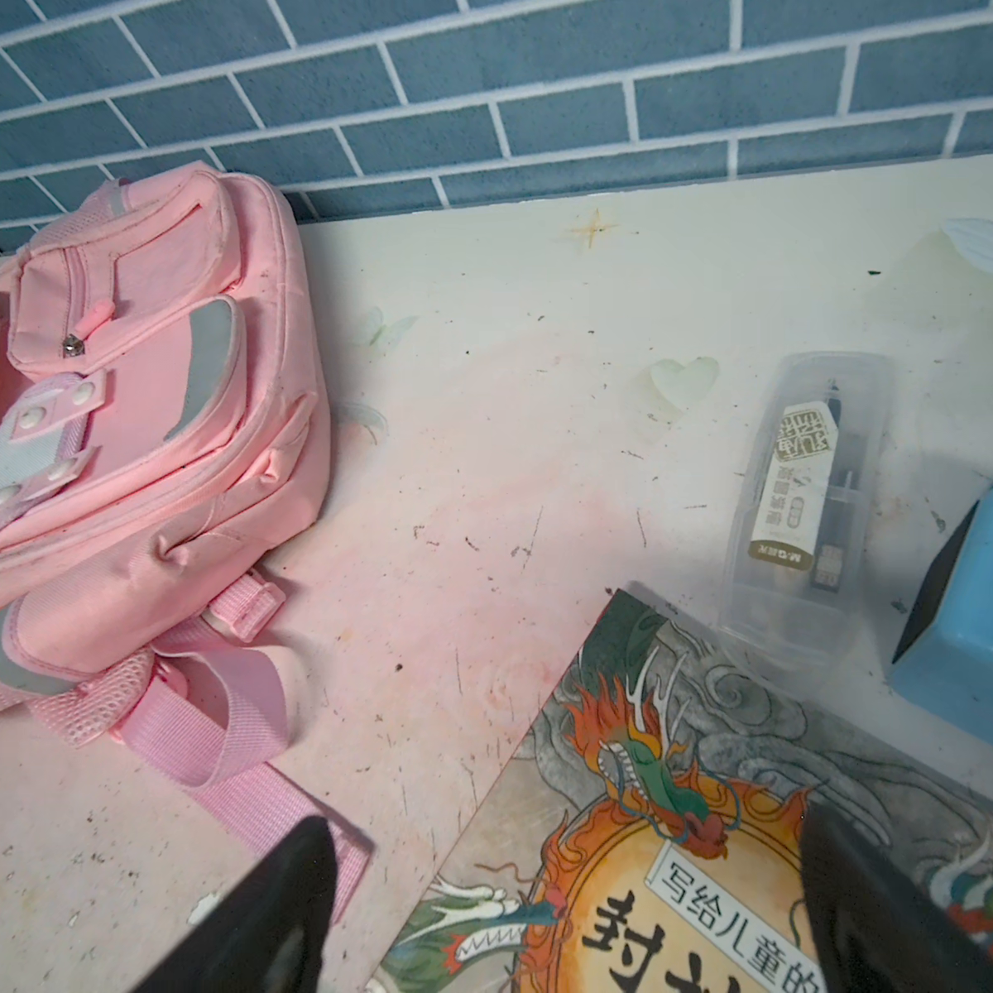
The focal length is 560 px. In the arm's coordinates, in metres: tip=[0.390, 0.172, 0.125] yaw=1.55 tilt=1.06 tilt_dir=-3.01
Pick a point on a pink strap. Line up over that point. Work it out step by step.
Pink strap: at (211, 760)
Where the gripper would land: (639, 872)
Error right in the image ≈ -0.182 m
Error up in the image ≈ 0.042 m
Image right, in the arm's axes = (cos(yaw), sin(yaw)) = (cos(1.55), sin(1.55)) = (0.021, 1.000)
Image up, in the arm's axes = (-sin(yaw), cos(yaw)) = (-1.000, 0.021)
Move = error right * image right + error up * image up = -0.182 * (0.021, 1.000) + 0.042 * (-1.000, 0.021) = (-0.046, -0.181) m
Target = tip + move = (0.390, 0.172) + (-0.046, -0.181) = (0.344, -0.009) m
Distance to move = sqrt((-0.046)^2 + (-0.181)^2) = 0.187 m
Already lined up (within 0.02 m)? 0.187 >= 0.02, so no
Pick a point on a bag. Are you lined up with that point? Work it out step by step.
Bag: at (40, 463)
Where the gripper would land: (639, 872)
Error right in the image ≈ -0.293 m
Error up in the image ≈ 0.176 m
Image right, in the arm's axes = (cos(yaw), sin(yaw)) = (cos(1.55), sin(1.55)) = (0.021, 1.000)
Image up, in the arm's axes = (-sin(yaw), cos(yaw)) = (-1.000, 0.021)
Move = error right * image right + error up * image up = -0.293 * (0.021, 1.000) + 0.176 * (-1.000, 0.021) = (-0.182, -0.289) m
Target = tip + move = (0.390, 0.172) + (-0.182, -0.289) = (0.208, -0.117) m
Distance to move = sqrt((-0.182)^2 + (-0.289)^2) = 0.342 m
Lined up (within 0.02 m)? 0.342 >= 0.02, so no
